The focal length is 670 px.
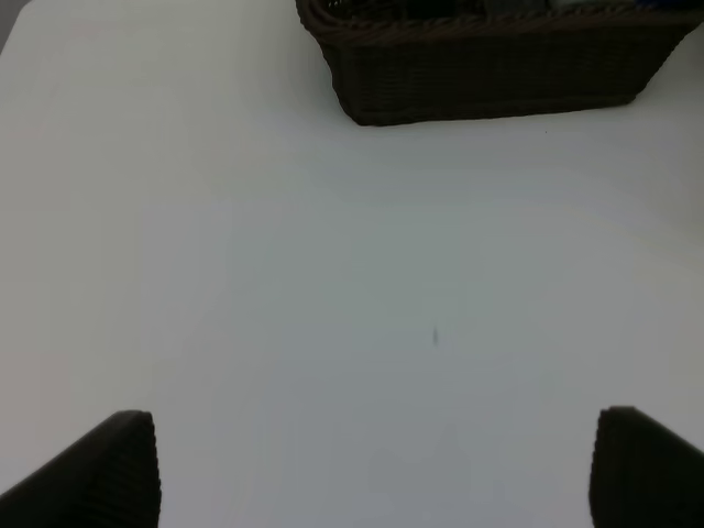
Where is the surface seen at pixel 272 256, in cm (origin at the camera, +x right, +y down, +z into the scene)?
(-5.8, -0.8, 45.5)

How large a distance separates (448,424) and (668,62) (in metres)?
0.38

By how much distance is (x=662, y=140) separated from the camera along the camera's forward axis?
0.52 meters

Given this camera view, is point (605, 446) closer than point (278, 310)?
Yes

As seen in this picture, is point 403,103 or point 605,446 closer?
point 605,446

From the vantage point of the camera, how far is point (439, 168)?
1.644ft

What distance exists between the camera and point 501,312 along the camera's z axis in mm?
431

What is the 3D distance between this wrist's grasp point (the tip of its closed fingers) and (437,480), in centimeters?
26.6

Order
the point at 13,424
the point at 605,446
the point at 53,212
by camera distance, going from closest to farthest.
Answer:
the point at 605,446 < the point at 13,424 < the point at 53,212

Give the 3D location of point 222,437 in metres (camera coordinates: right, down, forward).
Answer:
(-0.077, 0.097, 0.384)

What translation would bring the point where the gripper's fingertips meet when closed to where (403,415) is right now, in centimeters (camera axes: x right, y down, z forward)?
(2.3, 5.6, 26.8)

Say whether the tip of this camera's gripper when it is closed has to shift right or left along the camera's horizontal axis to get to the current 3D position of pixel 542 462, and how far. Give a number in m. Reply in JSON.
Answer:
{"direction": "right", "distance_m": 0.100}

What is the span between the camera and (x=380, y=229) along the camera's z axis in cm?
46.9

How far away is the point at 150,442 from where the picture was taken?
119 millimetres

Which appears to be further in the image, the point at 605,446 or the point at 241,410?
the point at 241,410

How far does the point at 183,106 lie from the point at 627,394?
1.272 ft

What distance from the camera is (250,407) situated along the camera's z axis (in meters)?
0.39

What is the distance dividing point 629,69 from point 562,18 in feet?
0.28

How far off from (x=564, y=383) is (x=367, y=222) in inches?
6.67

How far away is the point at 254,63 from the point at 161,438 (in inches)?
12.87

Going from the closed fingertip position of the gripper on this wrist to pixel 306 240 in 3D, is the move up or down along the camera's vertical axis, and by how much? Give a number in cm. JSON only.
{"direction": "up", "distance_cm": 4.9}

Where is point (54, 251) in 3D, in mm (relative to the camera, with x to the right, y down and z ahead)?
(-205, -11, 456)

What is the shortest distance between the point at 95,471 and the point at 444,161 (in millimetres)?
435

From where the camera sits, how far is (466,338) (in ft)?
1.38

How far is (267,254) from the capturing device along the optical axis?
1.496 ft

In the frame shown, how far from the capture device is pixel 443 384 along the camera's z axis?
1.322ft

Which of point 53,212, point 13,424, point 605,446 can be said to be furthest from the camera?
point 53,212
